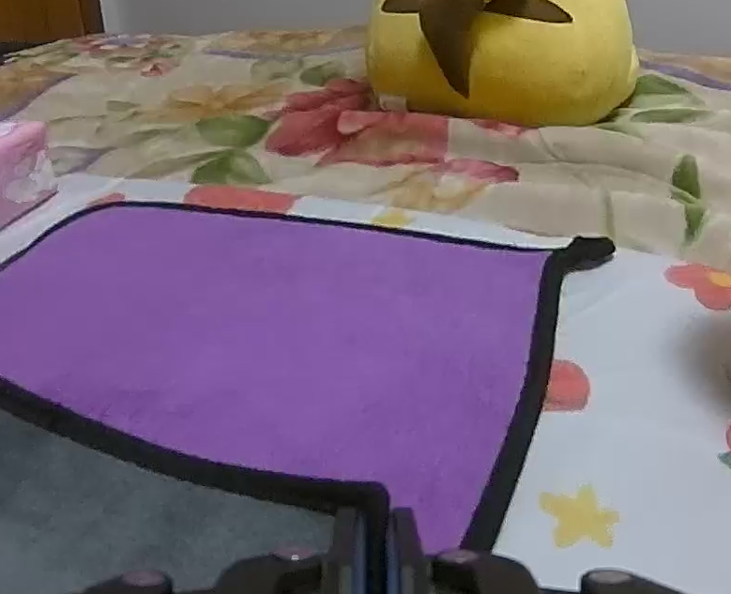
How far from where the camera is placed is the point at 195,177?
51.8cm

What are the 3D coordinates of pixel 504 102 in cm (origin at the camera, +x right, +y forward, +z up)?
(11.3, 54.8, 16.1)

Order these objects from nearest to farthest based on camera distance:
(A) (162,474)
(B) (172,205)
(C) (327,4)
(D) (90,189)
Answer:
1. (A) (162,474)
2. (B) (172,205)
3. (D) (90,189)
4. (C) (327,4)

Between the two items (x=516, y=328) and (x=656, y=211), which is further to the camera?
(x=656, y=211)

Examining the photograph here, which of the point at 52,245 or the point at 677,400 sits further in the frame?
the point at 52,245

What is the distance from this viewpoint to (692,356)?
0.272m

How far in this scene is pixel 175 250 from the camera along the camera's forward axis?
362 millimetres

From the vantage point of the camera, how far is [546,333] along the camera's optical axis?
0.921 feet

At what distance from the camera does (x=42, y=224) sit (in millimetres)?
419

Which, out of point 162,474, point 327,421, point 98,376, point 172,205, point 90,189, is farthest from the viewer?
point 90,189

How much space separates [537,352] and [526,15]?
0.358 m

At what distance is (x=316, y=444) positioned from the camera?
233 millimetres

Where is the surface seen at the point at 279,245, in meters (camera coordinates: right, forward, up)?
(-0.045, 0.359, 0.027)

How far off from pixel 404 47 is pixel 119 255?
318mm

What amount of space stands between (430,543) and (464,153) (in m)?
0.380

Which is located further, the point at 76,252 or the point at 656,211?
the point at 656,211

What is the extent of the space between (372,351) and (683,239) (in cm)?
22.8

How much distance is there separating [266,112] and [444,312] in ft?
1.404

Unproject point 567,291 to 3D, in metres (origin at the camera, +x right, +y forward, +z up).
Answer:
(0.094, 0.315, 0.004)

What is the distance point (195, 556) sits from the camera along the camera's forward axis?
15.8 centimetres

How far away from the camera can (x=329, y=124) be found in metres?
0.572

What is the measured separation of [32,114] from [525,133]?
52.9 cm

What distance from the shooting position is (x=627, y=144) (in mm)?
507
